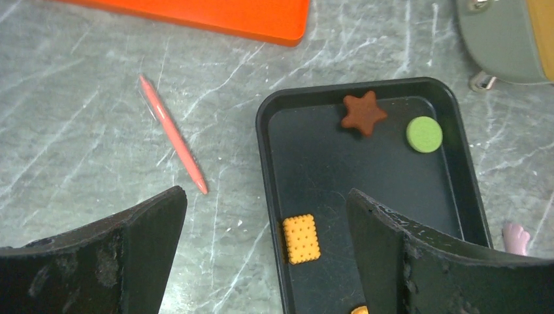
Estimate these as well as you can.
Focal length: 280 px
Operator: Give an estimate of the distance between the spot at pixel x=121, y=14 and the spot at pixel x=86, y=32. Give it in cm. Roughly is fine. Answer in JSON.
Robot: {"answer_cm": 4}
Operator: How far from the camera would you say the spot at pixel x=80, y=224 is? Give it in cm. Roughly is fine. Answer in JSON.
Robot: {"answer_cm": 28}
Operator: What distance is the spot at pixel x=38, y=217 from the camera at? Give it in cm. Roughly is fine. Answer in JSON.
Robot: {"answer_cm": 27}
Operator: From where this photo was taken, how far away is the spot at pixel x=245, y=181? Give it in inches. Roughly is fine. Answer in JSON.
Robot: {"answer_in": 12}
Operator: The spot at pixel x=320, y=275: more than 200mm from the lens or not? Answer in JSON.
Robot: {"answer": true}
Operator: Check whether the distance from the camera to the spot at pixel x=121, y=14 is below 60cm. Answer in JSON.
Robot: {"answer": true}
